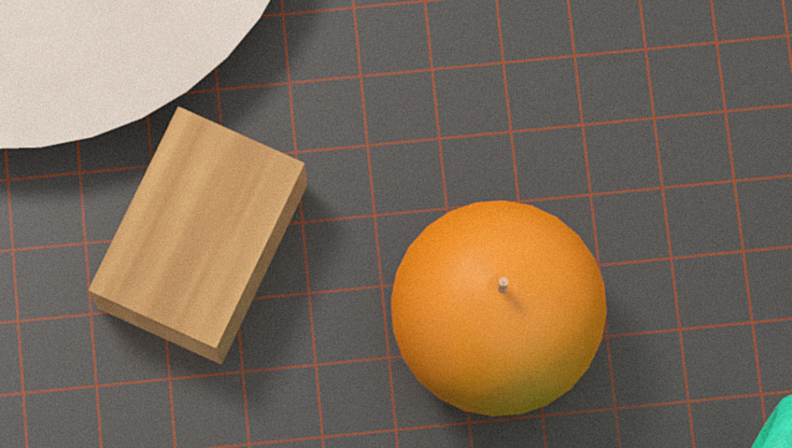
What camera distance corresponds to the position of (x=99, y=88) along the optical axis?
0.838 metres

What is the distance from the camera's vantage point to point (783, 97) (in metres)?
0.853

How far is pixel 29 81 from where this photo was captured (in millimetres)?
842

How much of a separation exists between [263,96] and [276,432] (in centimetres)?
10.0

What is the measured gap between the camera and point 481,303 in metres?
0.784

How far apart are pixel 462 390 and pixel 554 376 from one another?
0.025 m

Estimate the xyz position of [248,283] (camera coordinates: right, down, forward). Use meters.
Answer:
(-0.041, 0.017, 0.817)

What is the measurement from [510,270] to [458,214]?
2.7 centimetres

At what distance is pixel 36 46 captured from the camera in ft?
2.790

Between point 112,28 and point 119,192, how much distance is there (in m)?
0.048

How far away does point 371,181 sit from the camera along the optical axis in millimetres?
848

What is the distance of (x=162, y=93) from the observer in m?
0.831

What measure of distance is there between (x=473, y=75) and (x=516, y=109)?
1.7 cm

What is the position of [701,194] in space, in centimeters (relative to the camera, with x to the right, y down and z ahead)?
(8.9, -0.9, 84.7)

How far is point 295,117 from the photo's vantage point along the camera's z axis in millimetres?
852

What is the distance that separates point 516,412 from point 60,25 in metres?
0.179

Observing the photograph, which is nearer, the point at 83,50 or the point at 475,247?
the point at 475,247

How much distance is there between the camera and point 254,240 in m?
0.815

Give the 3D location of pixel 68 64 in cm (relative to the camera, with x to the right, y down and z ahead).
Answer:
(-9.5, -4.6, 84.5)
